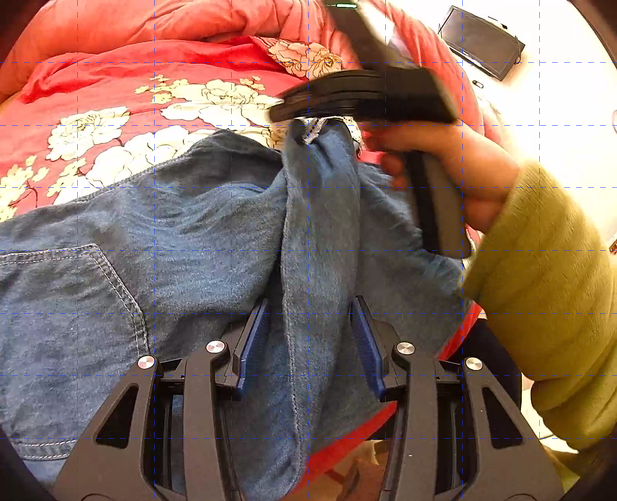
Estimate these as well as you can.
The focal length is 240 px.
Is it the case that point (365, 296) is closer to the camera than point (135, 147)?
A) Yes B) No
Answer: A
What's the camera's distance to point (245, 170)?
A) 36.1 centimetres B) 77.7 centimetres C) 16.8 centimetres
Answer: C
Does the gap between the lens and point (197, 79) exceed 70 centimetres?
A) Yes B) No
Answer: B
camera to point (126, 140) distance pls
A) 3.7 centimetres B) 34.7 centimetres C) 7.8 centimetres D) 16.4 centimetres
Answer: D
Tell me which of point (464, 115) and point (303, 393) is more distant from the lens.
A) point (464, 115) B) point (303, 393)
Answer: A
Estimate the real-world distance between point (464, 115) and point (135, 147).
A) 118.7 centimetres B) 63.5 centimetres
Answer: B
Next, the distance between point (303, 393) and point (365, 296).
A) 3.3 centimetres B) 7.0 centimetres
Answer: B
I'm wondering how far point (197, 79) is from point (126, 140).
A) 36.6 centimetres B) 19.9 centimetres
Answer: B
